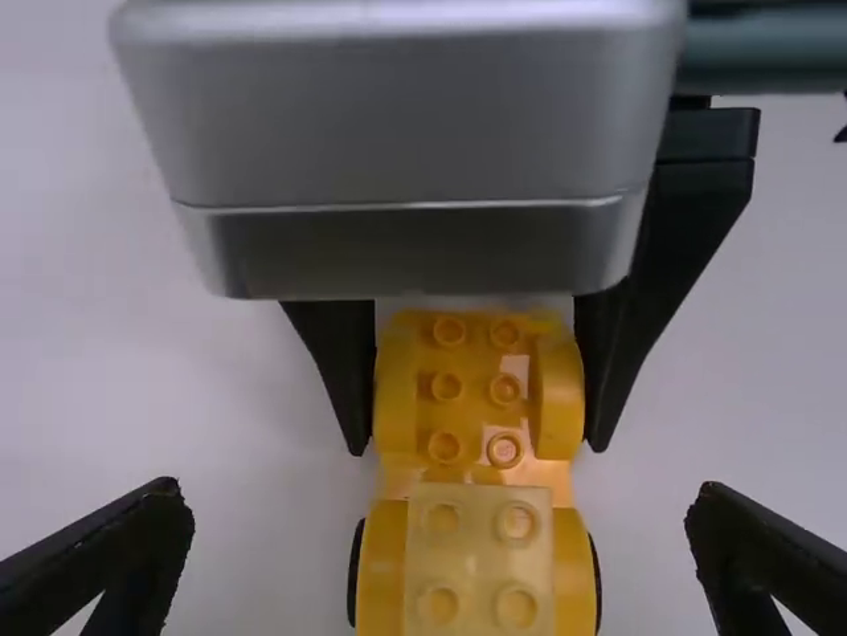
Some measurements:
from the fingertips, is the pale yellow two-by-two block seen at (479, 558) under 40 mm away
Yep
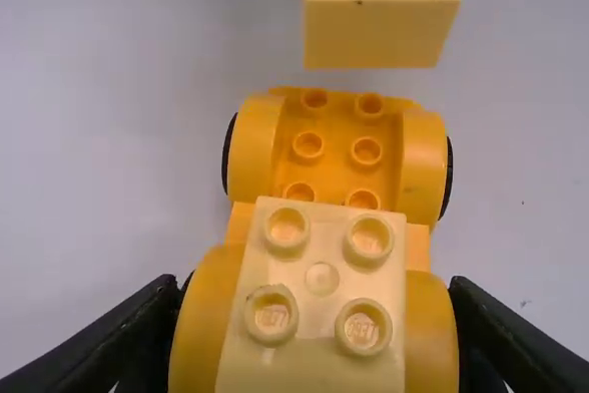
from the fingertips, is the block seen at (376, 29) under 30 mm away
Nope
